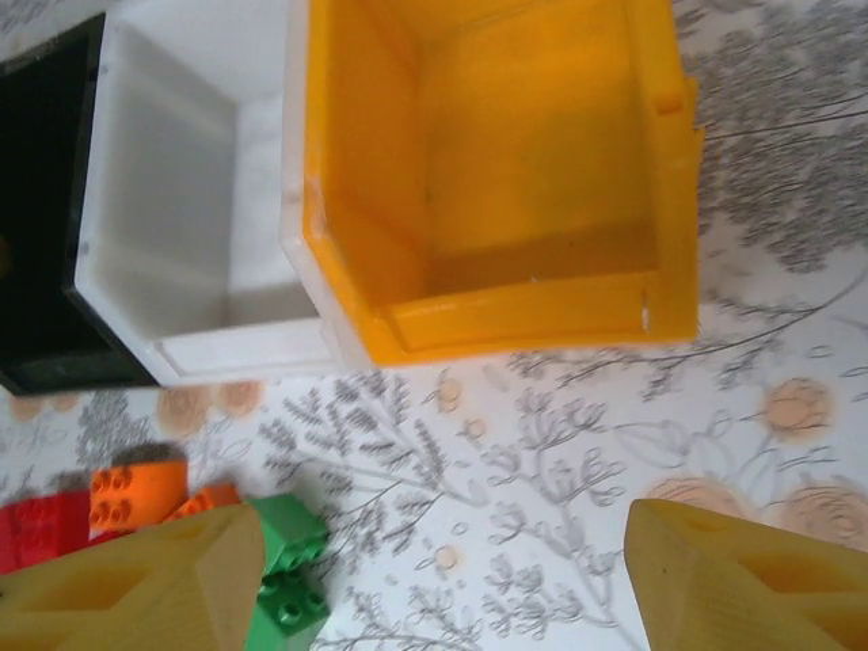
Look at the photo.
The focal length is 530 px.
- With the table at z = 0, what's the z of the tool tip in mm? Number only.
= 126
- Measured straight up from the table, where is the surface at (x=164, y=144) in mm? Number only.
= 46
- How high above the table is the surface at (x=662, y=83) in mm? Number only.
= 67
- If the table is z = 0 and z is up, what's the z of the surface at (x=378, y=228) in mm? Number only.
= 39
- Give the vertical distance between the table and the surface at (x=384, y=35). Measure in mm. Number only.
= 32
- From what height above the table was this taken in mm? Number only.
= 217
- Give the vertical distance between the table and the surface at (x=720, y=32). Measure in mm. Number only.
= 0
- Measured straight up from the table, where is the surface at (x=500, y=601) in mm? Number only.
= 0
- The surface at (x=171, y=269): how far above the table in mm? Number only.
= 37
